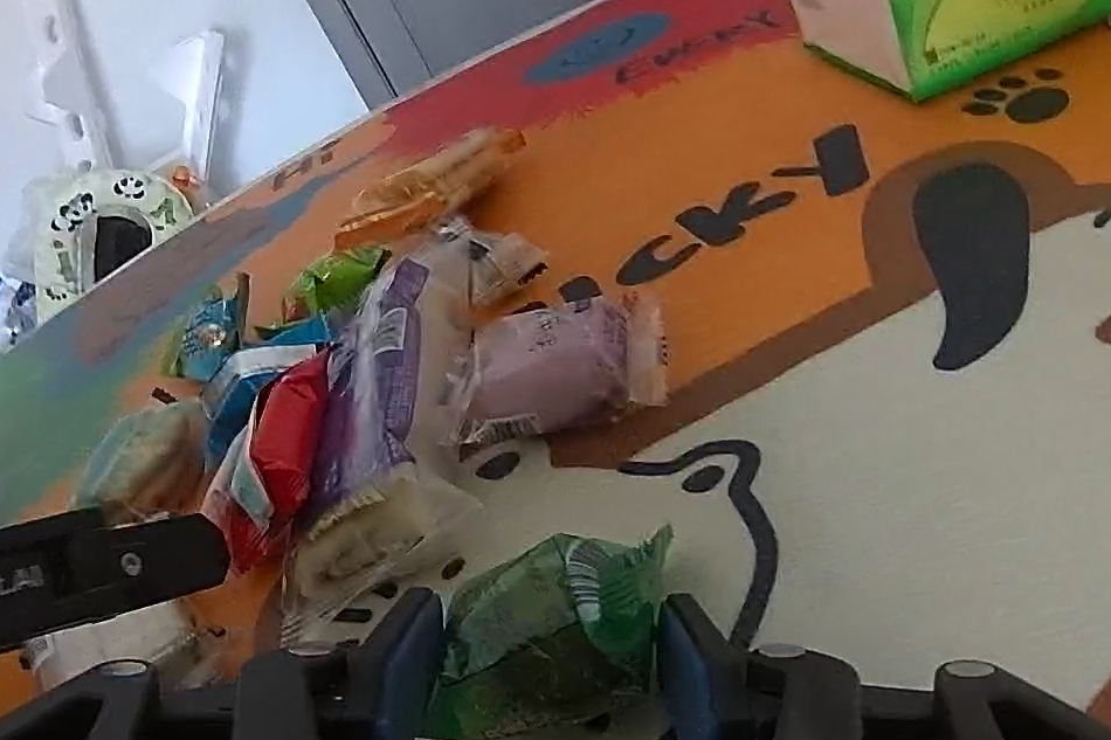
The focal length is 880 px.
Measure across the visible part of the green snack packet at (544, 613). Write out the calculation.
Physical size ~ 2.8 cm
Opposite edges: (540, 542), (552, 724)
Apparent size = sqrt((552 - 540)**2 + (724 - 542)**2) = 182 px
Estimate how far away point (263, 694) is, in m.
0.084
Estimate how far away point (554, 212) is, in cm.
33.8
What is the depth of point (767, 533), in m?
0.179
